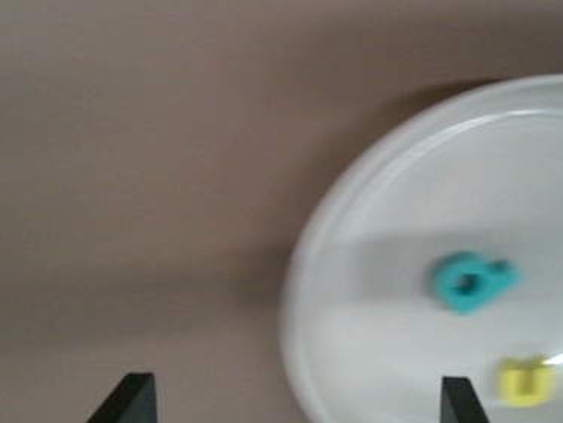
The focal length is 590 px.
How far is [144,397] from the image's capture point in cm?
15.2

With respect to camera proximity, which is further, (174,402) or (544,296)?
(174,402)

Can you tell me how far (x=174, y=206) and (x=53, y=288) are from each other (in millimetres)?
65

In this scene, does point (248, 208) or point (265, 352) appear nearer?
point (248, 208)

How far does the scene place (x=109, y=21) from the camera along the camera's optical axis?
0.700ft

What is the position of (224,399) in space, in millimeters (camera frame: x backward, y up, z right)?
(-280, -87, -26)

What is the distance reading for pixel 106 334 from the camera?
0.267 metres

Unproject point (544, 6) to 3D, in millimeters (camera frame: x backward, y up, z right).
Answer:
(-203, 75, 97)

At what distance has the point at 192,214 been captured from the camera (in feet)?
0.795

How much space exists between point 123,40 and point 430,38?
0.368ft

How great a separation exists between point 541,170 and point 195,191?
0.137m

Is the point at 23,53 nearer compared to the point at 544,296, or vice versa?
the point at 23,53

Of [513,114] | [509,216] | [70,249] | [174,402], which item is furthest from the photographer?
[174,402]

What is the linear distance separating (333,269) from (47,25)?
0.139 meters

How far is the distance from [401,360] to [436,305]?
31mm

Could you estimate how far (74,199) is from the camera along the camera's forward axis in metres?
0.242

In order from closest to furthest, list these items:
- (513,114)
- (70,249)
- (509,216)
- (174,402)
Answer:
(513,114) < (509,216) < (70,249) < (174,402)

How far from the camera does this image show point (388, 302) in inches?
9.74

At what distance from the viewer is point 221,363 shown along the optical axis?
0.271m

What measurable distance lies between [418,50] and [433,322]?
0.380ft

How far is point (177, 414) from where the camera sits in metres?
0.284

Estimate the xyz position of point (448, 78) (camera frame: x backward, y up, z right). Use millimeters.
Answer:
(-215, 51, 64)

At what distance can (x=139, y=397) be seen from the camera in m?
0.148
